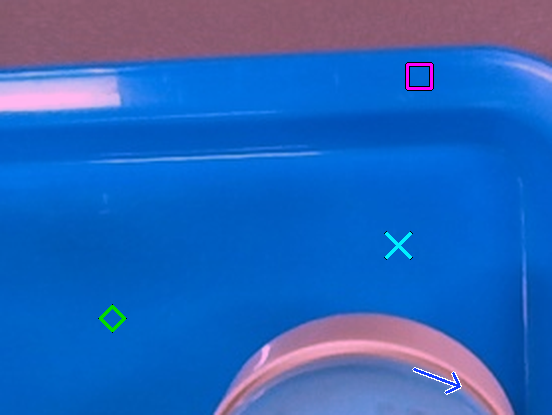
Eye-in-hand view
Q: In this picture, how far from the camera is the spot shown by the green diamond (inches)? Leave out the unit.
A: 9
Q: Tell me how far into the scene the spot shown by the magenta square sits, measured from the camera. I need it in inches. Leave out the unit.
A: 7
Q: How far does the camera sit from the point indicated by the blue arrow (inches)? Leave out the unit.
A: 5
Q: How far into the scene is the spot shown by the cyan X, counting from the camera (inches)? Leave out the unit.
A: 8
